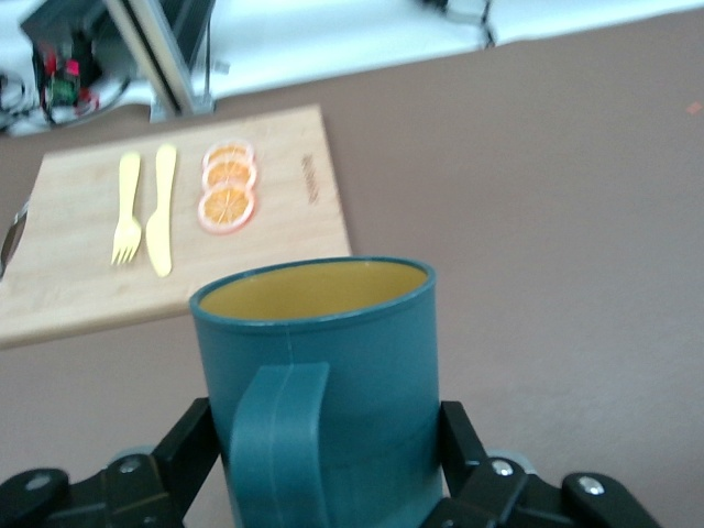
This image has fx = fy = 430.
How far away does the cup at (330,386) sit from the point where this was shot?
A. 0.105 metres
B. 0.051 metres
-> A
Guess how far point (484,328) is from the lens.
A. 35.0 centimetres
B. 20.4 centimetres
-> A
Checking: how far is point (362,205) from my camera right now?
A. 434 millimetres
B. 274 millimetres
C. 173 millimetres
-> A
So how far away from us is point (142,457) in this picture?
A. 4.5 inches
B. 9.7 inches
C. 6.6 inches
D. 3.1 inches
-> A
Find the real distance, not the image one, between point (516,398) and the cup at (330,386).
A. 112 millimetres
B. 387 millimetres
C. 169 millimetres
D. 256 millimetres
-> D
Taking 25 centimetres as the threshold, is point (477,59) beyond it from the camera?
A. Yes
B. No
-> A
